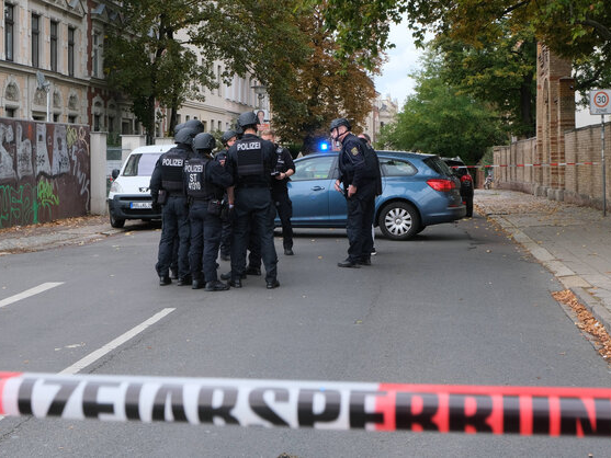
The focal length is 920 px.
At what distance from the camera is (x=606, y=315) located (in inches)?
316

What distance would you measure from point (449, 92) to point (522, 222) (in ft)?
156

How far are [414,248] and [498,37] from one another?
29.7ft

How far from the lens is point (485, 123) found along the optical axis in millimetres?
66517

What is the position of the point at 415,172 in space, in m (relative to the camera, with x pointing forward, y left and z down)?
(16.49, -1.96, -1.01)

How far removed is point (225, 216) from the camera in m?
10.8

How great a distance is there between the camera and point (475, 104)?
67437 mm

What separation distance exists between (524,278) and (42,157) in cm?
1285

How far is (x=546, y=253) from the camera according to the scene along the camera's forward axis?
13646 millimetres

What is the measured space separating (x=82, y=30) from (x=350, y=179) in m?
29.8

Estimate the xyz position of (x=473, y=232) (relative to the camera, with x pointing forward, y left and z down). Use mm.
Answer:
(18478, -3359, 77)

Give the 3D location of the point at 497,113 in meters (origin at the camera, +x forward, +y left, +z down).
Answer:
(57.89, -12.03, -7.26)

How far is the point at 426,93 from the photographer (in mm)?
68765

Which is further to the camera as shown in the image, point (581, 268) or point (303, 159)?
point (303, 159)

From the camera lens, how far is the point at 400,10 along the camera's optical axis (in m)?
19.4

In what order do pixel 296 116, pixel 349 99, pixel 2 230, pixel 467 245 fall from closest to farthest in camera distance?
pixel 467 245
pixel 2 230
pixel 296 116
pixel 349 99

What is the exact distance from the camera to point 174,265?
35.7ft

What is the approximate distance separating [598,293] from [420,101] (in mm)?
60860

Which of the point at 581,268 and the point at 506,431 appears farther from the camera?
the point at 581,268

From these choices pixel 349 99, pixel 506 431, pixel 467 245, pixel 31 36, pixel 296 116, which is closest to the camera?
pixel 506 431

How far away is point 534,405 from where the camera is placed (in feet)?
6.06

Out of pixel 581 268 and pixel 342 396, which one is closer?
pixel 342 396

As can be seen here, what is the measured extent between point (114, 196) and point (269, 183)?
9.79 m
